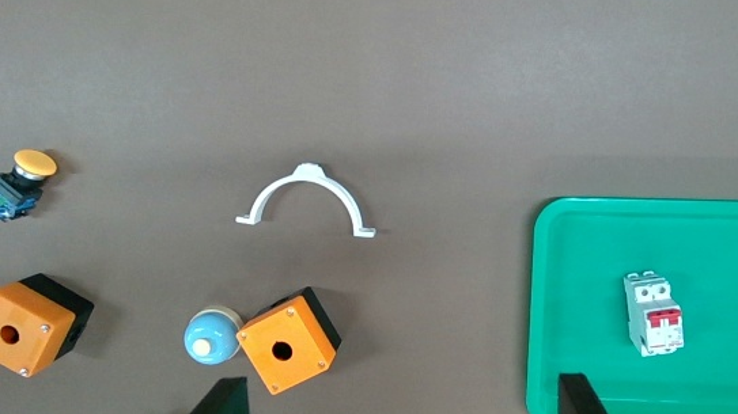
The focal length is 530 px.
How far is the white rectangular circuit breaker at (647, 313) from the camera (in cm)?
56.1
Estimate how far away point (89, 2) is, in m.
0.56
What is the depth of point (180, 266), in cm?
60.2
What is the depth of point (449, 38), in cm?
54.6
